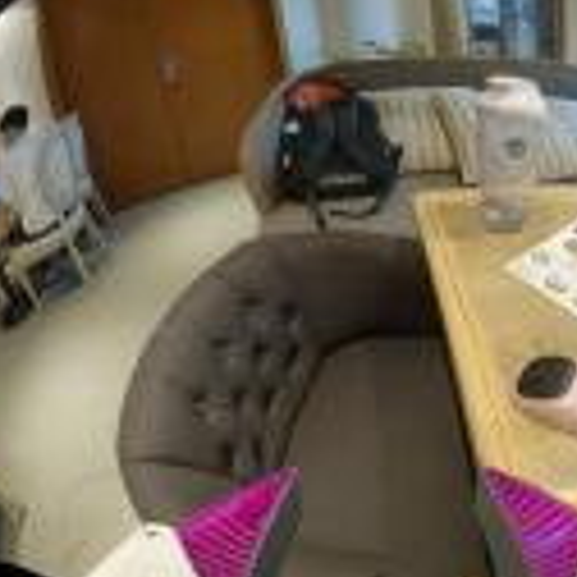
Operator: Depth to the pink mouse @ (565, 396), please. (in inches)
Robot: 10.2 in
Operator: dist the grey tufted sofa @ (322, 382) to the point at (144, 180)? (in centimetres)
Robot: 292.1 cm
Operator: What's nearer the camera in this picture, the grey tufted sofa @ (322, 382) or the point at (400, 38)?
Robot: the grey tufted sofa @ (322, 382)
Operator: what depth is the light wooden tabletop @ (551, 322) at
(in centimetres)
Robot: 35.9 cm
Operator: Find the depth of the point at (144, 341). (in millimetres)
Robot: 1760 mm
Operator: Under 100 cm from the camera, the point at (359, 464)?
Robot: yes
